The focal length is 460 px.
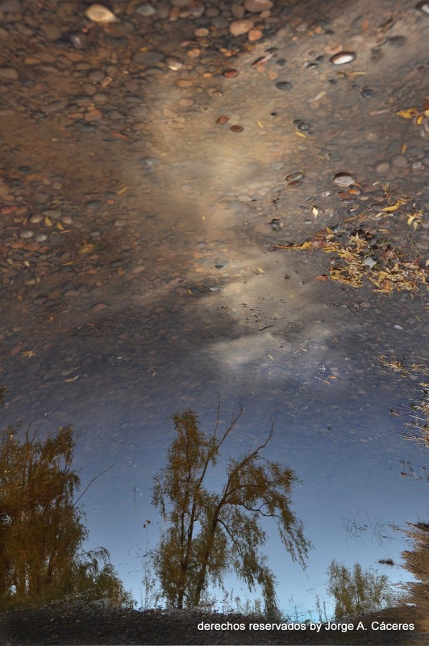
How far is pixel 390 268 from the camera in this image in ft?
11.7

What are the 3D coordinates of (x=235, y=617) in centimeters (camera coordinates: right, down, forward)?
(20, 277, 433)

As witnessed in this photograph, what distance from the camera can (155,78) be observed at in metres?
2.27

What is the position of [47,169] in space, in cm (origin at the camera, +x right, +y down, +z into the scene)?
(-95, -87, 260)

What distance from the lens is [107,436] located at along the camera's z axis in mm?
5441

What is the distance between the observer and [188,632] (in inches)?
159

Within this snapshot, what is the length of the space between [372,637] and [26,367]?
3789mm

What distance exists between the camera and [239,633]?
3994mm

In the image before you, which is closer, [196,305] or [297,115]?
[297,115]

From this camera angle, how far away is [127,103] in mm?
2365

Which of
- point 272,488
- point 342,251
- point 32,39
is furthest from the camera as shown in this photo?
point 272,488

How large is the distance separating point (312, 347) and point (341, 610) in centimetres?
263

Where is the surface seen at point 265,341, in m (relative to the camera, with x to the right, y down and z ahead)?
(0.54, 0.20, 4.89)

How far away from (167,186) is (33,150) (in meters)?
0.83

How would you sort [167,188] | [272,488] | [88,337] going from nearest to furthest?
[167,188] → [88,337] → [272,488]

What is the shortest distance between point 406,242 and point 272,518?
145 inches

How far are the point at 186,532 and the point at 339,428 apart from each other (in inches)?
86.8

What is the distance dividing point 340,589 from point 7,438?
12.7ft

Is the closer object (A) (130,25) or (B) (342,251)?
(A) (130,25)

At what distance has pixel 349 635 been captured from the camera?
13.0 feet

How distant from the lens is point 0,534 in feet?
15.0

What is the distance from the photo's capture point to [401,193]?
296cm
